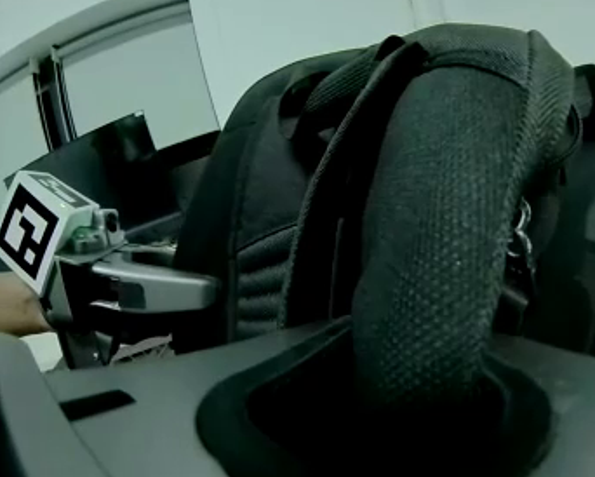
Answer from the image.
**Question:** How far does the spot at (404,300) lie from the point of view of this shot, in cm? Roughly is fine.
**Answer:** It's roughly 8 centimeters from the lens.

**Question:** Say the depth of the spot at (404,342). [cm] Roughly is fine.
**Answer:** Approximately 8 centimeters.

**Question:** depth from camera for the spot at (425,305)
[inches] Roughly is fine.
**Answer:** Its depth is about 3 inches.

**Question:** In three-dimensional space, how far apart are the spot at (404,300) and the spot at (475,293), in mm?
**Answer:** ~23 millimeters

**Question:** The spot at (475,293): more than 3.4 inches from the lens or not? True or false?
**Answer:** false

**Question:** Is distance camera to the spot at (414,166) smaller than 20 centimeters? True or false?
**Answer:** true

